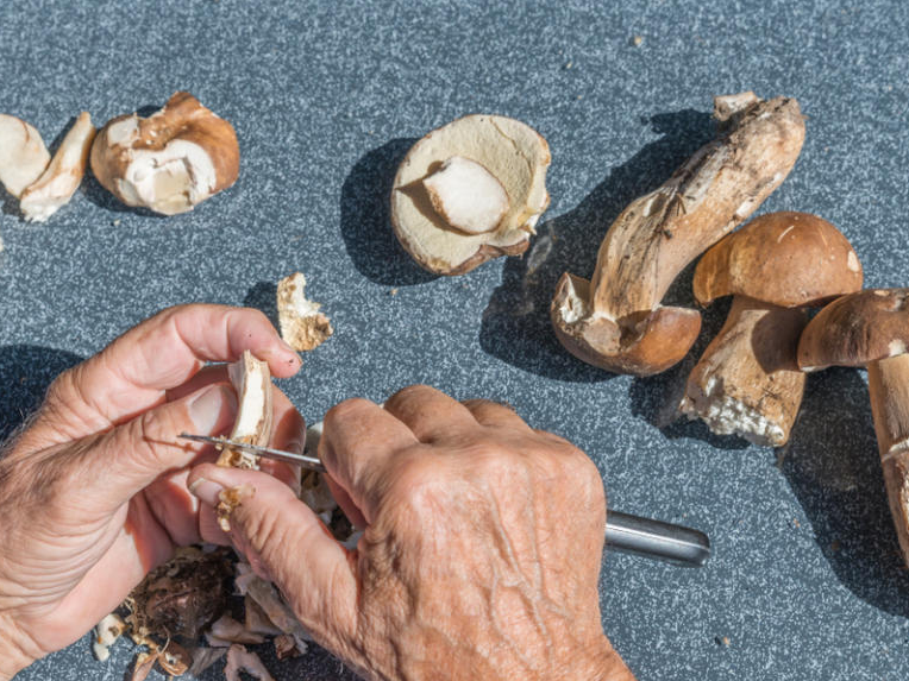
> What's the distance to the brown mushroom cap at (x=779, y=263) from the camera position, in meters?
roughly 0.406 m
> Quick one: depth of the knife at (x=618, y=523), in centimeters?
roughly 40.3 cm
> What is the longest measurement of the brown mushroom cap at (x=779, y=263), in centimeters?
roughly 6.1 cm
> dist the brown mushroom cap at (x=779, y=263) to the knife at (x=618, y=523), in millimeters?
roughly 113 mm
